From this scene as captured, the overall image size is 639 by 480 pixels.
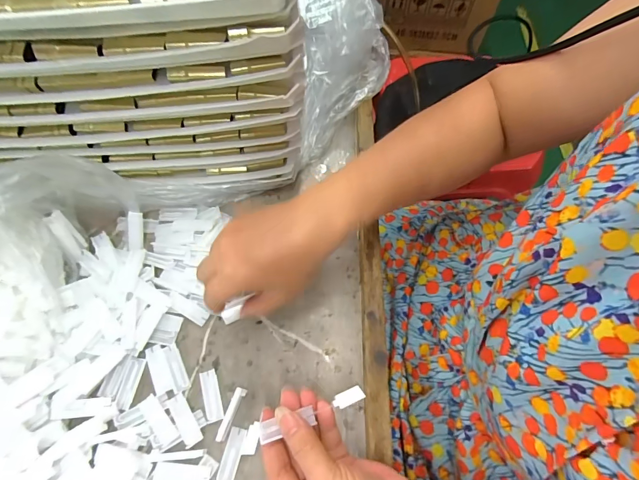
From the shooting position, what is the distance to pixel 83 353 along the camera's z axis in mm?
322

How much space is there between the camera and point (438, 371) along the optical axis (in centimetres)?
35.4

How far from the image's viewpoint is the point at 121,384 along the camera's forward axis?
0.326 m

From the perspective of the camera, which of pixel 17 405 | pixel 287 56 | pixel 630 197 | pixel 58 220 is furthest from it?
pixel 58 220

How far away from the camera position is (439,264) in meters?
0.406

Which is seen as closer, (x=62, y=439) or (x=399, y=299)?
(x=62, y=439)

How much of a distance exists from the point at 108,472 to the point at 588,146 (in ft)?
1.369

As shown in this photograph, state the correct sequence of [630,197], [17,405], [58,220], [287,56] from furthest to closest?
[58,220] → [17,405] → [287,56] → [630,197]

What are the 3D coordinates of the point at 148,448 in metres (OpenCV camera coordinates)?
(-0.139, 0.170, 0.308)

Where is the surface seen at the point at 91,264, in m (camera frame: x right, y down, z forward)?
(-0.213, 0.023, 0.350)

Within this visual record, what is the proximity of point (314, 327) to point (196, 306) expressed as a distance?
0.370ft

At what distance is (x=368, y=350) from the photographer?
32.1cm

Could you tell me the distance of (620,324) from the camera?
170 millimetres

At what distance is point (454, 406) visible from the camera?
344 millimetres

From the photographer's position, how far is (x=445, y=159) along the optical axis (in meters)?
0.313

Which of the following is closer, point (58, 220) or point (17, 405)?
point (17, 405)

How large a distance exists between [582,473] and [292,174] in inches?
12.38

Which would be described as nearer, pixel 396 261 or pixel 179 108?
pixel 179 108

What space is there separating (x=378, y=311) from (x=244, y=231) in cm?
14.3

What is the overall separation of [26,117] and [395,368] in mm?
396

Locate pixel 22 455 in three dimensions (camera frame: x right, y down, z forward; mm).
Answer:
(-221, 160, 283)

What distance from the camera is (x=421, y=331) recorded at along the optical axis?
1.292ft

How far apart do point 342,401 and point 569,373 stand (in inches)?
6.04
